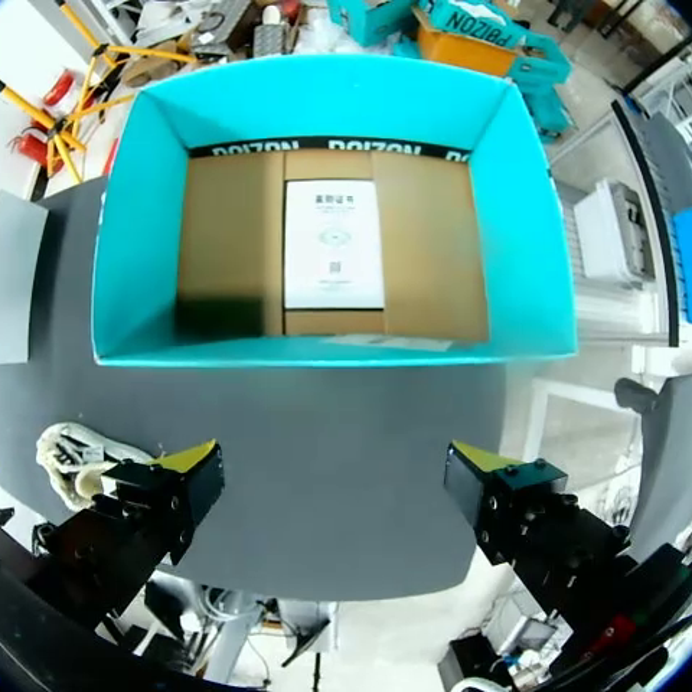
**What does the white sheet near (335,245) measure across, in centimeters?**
11.0

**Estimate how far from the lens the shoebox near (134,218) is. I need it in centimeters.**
23.5

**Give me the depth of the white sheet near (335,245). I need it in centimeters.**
34.4

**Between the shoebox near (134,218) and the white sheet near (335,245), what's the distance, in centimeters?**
22.6

